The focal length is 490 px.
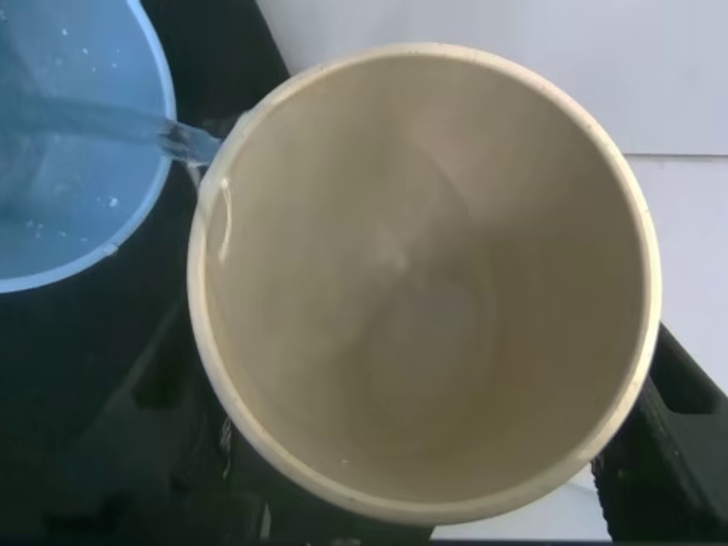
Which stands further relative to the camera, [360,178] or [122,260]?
[122,260]

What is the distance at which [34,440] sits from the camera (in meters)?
0.20

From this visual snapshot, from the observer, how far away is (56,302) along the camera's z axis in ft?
0.67

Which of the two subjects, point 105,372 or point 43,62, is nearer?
point 43,62

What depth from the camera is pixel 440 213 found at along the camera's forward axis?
0.12 metres

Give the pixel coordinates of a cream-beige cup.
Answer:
(426, 288)

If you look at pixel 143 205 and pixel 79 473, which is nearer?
pixel 79 473

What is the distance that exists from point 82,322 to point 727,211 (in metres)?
0.32

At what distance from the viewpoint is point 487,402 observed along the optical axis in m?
0.11

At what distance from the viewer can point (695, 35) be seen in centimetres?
21.6

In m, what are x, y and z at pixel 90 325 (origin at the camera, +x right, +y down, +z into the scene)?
(-0.121, 0.023, 0.217)

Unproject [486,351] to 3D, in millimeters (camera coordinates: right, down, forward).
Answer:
(29, 18, 116)

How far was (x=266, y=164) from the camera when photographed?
3.49 inches

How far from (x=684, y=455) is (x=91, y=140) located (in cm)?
16.1

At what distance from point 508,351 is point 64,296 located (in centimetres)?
18.6

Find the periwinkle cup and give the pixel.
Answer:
[8,167]

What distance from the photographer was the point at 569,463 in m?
0.07

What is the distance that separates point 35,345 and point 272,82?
6.97 inches

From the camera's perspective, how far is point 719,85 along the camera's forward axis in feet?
0.72
